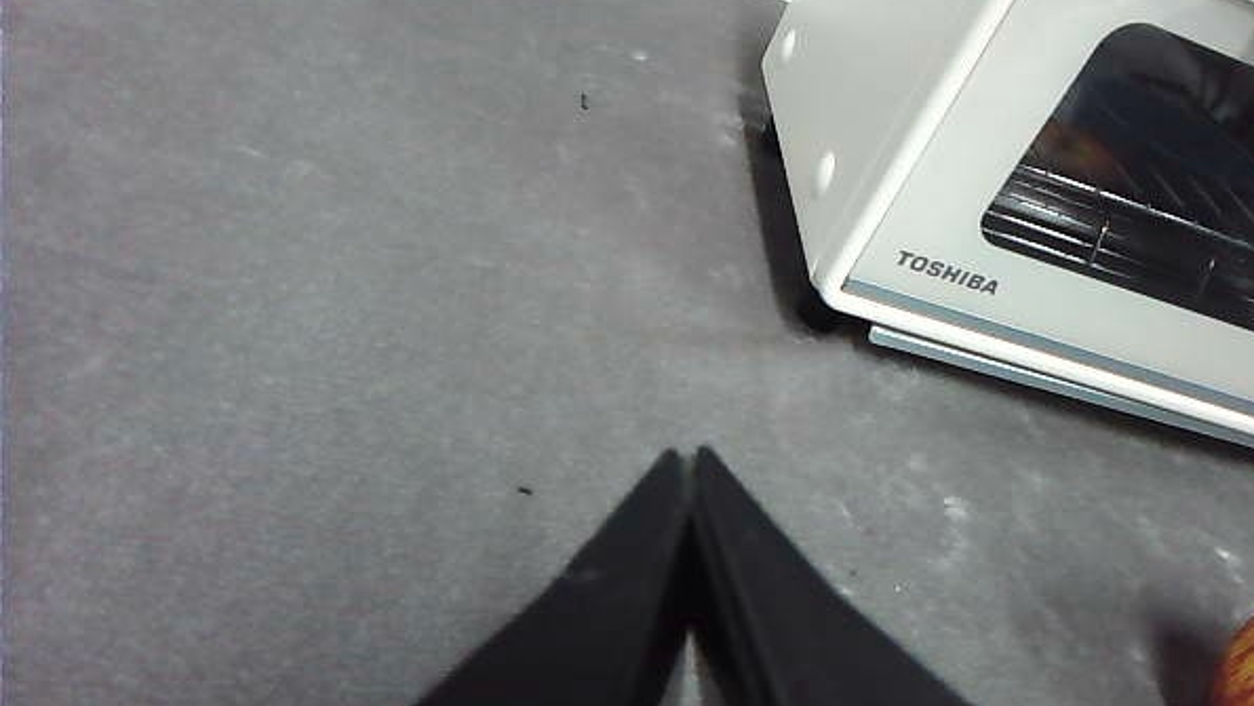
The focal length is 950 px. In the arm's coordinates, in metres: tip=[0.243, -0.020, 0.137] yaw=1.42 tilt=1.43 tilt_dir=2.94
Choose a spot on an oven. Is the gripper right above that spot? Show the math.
Oven: pixel (1075, 95)
Where the gripper would land: below the picture
Gap right in the picture ≈ 0.123 m
Gap up in the picture ≈ 0.200 m
Picture right, in the arm's axes = (cos(yaw), sin(yaw)) = (cos(1.42), sin(1.42)) = (0.150, 0.989)
Picture up, in the arm's axes = (-sin(yaw), cos(yaw)) = (-0.989, 0.150)
Move = gap right · picture right + gap up · picture up = 0.123 · (0.150, 0.989) + 0.200 · (-0.989, 0.150) = (-0.179, 0.152) m
Goal = tip + move = (0.243, -0.020) + (-0.179, 0.152) = (0.064, 0.132) m
Distance to move = √((-0.179)² + 0.152²) = 0.235 m
Lined up (within 0.02 m)? 0.235 ≥ 0.02, so no
